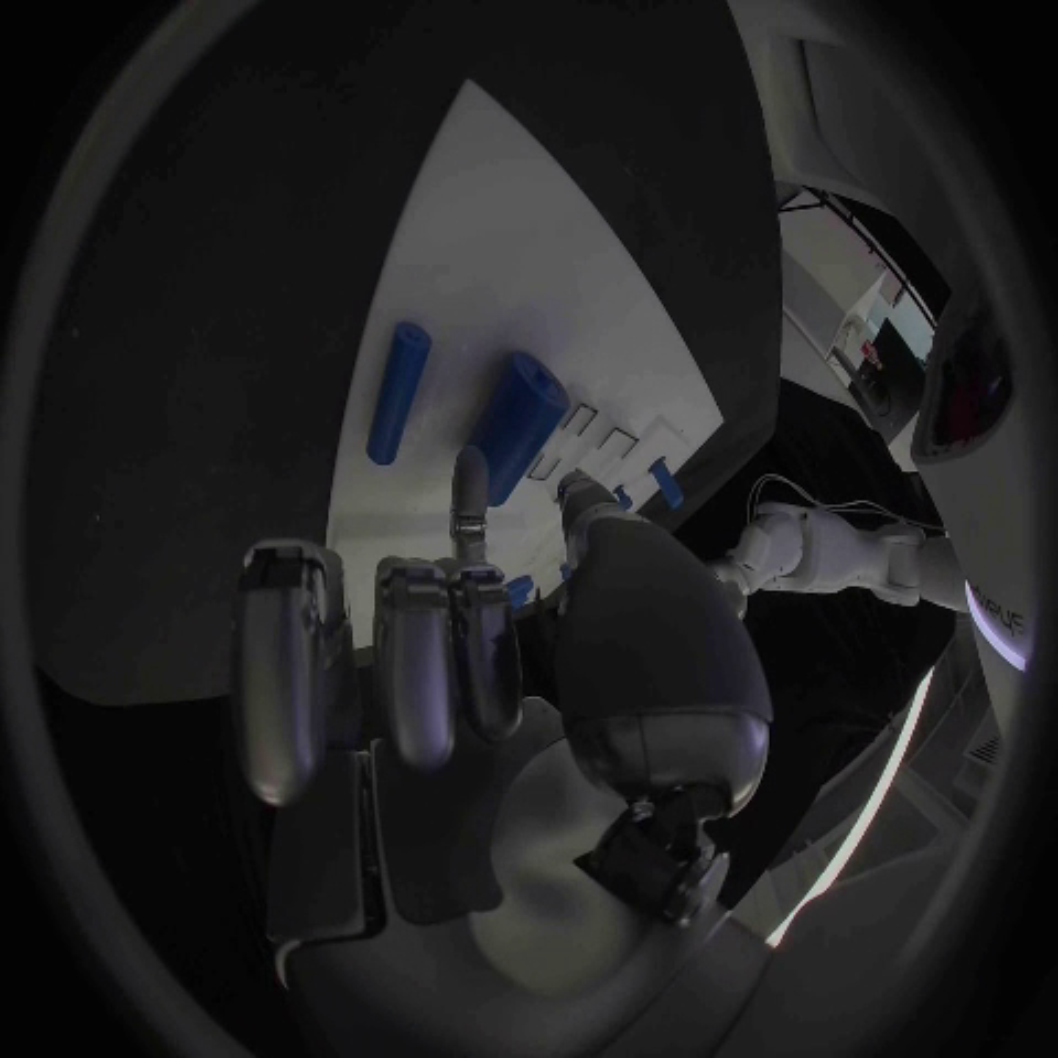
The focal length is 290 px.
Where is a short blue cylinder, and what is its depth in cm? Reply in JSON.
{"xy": [408, 351], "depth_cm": 9.2}
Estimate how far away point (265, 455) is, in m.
0.106
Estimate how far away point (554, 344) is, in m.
0.136
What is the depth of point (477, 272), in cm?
9.4
